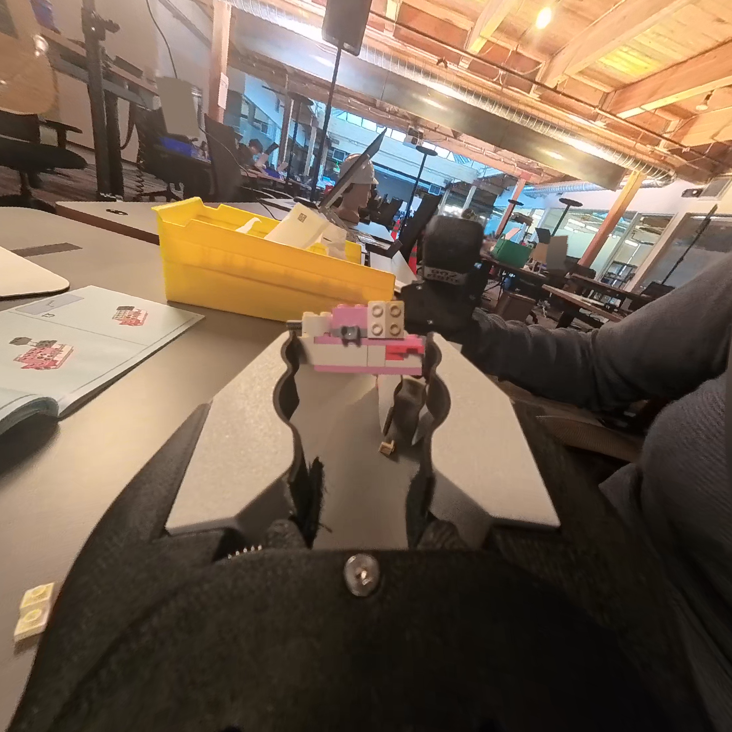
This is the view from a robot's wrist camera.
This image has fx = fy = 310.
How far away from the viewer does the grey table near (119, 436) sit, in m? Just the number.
0.193

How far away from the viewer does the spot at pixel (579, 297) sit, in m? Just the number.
2.916

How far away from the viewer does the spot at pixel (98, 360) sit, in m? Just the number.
0.245

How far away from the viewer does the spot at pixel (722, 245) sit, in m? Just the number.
4.392

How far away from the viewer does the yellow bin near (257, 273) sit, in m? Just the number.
0.374

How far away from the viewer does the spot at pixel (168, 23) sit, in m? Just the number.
4.567

